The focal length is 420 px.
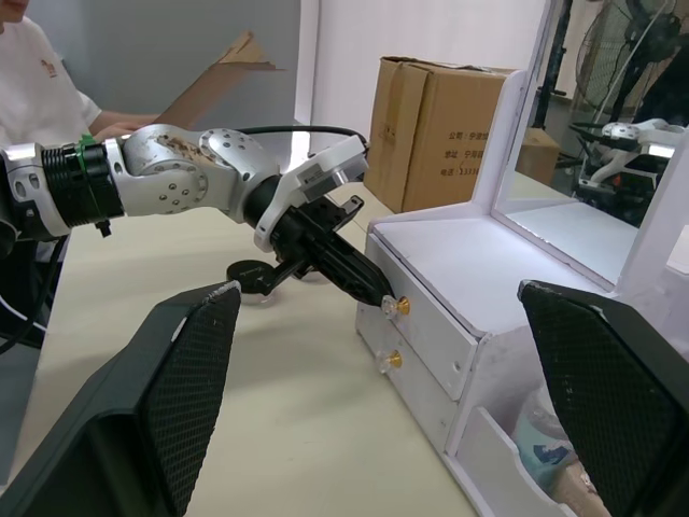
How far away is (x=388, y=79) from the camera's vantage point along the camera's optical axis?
685 millimetres

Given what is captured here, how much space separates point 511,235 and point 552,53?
14.5 cm

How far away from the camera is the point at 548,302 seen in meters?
0.091

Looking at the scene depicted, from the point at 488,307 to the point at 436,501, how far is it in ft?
0.429

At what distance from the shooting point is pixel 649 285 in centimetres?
27.1

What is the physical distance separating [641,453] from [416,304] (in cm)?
23.4

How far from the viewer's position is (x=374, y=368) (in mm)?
370

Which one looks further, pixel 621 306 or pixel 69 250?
pixel 69 250

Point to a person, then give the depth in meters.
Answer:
(33, 86), 0.848 meters

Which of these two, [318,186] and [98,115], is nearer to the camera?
[318,186]

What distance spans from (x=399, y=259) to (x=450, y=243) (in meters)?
0.050

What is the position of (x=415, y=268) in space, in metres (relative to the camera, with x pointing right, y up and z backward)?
(0.048, -0.011, -0.305)

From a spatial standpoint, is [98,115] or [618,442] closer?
[618,442]

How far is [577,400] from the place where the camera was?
0.079m

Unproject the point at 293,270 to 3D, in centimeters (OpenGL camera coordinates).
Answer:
(-4.4, -1.4, -33.9)

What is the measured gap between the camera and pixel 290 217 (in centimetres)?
31.8

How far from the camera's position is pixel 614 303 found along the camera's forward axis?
0.256 feet

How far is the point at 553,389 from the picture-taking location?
8.9 centimetres
